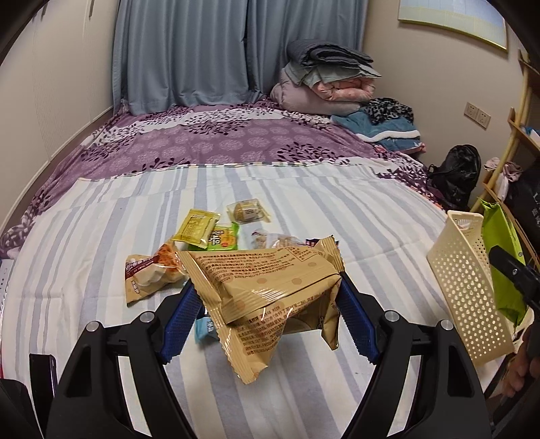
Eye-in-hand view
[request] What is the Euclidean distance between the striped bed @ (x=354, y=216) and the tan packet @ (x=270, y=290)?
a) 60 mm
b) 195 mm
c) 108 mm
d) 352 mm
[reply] d
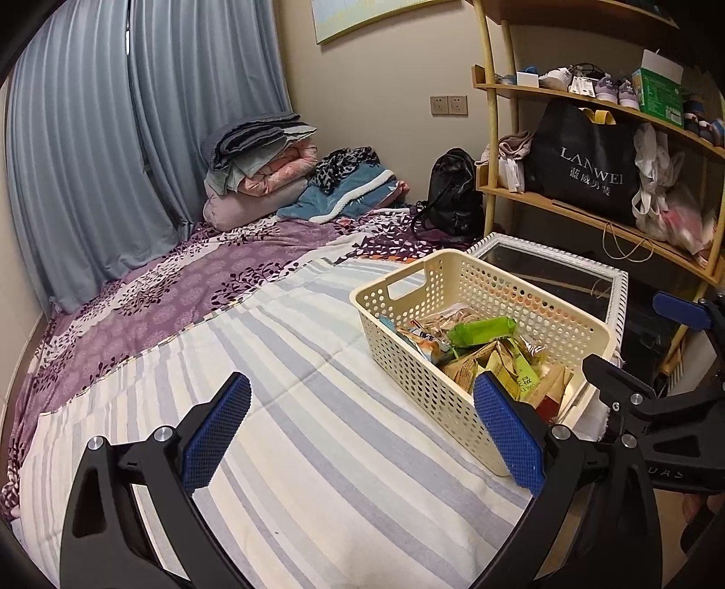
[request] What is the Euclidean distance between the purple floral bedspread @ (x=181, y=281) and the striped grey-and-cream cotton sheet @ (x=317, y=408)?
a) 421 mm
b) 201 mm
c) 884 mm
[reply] c
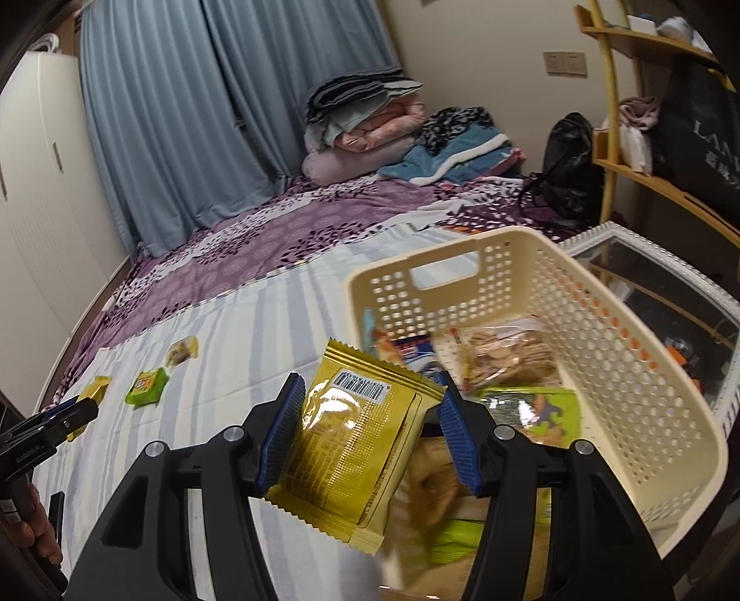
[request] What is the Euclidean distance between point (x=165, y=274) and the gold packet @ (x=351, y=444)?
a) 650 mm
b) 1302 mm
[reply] b
